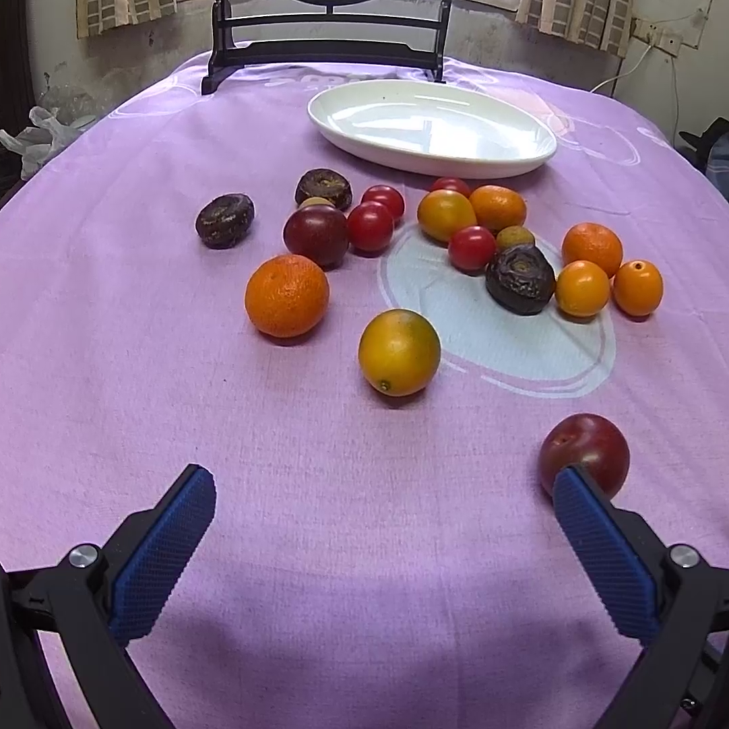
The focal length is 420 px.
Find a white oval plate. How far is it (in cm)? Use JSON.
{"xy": [432, 128], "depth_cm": 40.3}
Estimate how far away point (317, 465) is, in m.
0.172
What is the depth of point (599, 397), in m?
0.207
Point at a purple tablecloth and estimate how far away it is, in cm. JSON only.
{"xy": [53, 383], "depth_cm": 17.7}
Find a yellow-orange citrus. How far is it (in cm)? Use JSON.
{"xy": [398, 352], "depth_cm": 17.7}
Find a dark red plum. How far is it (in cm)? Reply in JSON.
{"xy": [585, 453], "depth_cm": 15.0}
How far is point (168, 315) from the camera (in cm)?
21.6
